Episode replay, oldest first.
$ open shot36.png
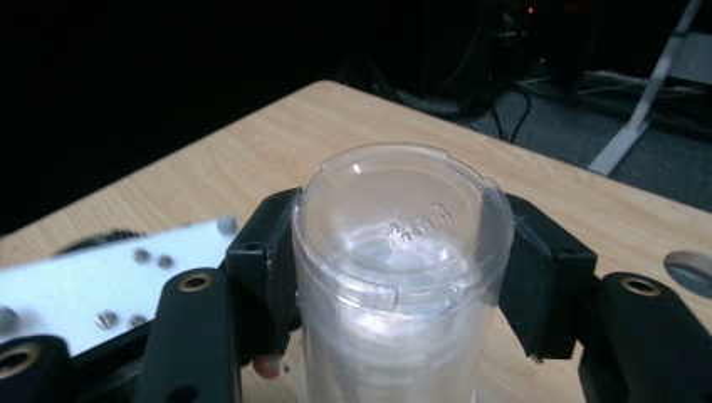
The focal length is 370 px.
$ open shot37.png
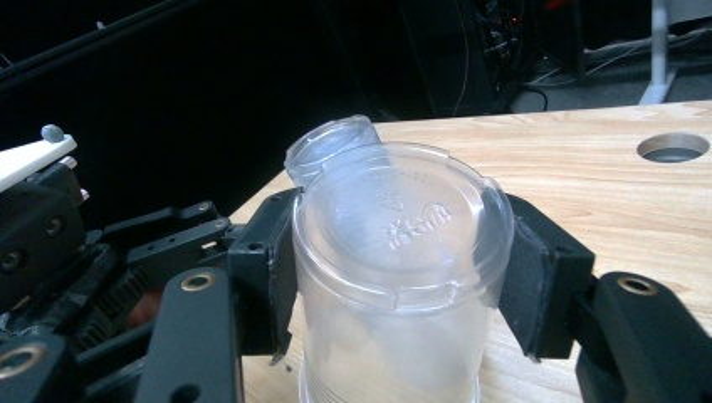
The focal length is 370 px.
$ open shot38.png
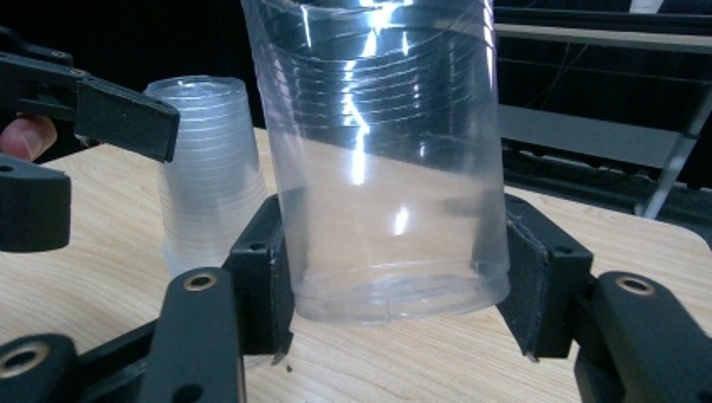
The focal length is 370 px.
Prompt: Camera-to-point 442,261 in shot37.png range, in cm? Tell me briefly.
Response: Point 442,261 in shot37.png sits 8.0 centimeters from the camera.

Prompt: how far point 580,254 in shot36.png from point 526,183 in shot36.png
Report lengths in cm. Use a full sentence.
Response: The segment joining point 580,254 in shot36.png and point 526,183 in shot36.png has a length of 35.7 centimeters.

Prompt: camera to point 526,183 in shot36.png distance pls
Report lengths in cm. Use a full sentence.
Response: The distance between the camera and point 526,183 in shot36.png comes out to 39.8 centimeters.

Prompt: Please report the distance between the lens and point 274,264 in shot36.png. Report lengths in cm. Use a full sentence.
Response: Point 274,264 in shot36.png lies at roughly 7.7 centimeters from the camera.

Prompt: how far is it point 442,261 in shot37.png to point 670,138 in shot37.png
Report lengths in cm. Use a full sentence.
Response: The real-world distance between point 442,261 in shot37.png and point 670,138 in shot37.png is approximately 40.2 centimeters.

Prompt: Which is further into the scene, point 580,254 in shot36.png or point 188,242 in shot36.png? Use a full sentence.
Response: Of point 580,254 in shot36.png and point 188,242 in shot36.png, the camera is farther from point 188,242 in shot36.png.

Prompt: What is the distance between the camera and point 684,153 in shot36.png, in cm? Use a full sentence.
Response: Point 684,153 in shot36.png appears at a camera distance of 136.8 centimeters.

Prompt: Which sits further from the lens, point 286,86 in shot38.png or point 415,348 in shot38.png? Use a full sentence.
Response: Of point 415,348 in shot38.png and point 286,86 in shot38.png, the more remote from the camera is point 415,348 in shot38.png.

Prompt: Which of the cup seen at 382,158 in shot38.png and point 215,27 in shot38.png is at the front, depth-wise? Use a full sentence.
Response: Of the cup seen at 382,158 in shot38.png and point 215,27 in shot38.png, the lower depth value goes to the cup seen at 382,158 in shot38.png.

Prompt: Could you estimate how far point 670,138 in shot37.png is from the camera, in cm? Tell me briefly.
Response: Point 670,138 in shot37.png is at a depth of 35.1 centimeters.

